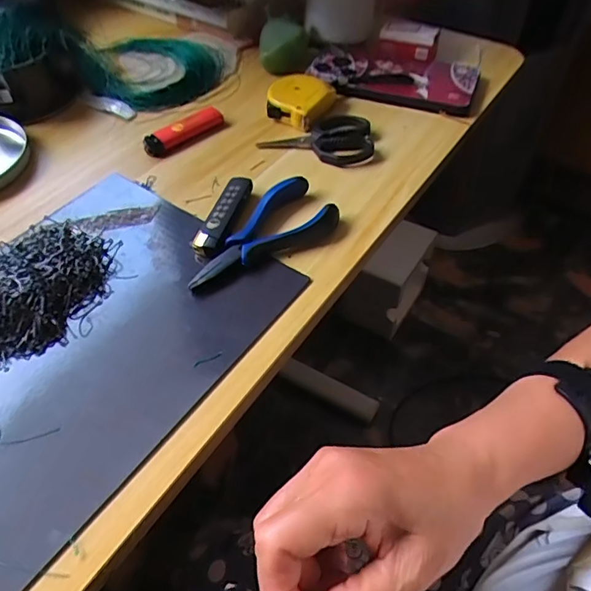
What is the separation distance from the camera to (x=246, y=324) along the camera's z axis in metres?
0.309

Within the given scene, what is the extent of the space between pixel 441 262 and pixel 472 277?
0.101 m

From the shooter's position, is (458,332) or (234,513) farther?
(458,332)

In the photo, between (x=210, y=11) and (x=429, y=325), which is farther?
(x=429, y=325)

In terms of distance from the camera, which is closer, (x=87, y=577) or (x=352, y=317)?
(x=87, y=577)

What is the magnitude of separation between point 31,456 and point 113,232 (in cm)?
16.8

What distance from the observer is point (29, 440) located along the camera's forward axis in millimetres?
262

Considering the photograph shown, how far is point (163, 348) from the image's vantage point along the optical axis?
0.297 m

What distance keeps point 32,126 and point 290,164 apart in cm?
25.4

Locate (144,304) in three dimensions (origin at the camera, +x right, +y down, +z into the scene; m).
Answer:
(-0.100, 0.006, 0.321)

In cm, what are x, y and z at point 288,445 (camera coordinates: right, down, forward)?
(-1.6, 33.7, 109.2)

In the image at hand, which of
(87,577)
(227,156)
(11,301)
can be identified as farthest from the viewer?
(227,156)

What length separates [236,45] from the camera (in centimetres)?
53.0

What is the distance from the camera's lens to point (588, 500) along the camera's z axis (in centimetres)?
29.1

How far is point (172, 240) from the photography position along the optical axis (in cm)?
35.4

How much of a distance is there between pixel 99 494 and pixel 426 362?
1.115 meters

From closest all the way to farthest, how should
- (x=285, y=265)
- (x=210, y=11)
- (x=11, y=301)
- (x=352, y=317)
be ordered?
(x=11, y=301) < (x=285, y=265) < (x=210, y=11) < (x=352, y=317)

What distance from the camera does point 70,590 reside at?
21.9 centimetres

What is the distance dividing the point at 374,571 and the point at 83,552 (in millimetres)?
136

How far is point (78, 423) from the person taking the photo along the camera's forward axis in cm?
26.7

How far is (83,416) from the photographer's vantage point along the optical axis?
27.0 cm

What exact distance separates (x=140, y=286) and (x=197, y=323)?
0.054 m

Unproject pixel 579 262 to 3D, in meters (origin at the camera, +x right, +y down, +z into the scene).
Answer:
(0.850, -0.098, 1.451)
